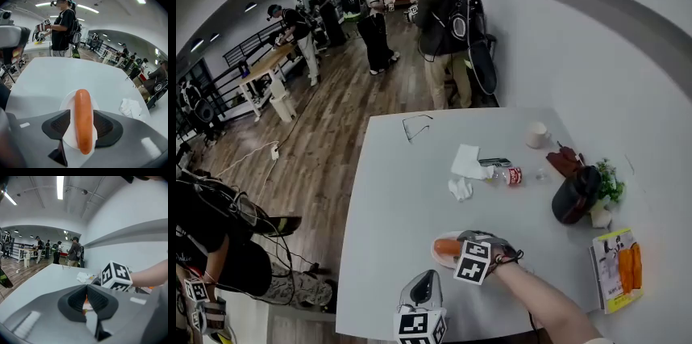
What distance separates the orange sausage located at (83,121) from the small white plate located at (67,99)? Roughly is fine.
Answer:
83 mm
From the camera, how far is the small white plate located at (67,99)? Roughly is fine.
Answer:
149 mm
What's the additional depth of pixel (108,62) compared with pixel (117,113)? Roughly is fine.
Answer:
2672 mm
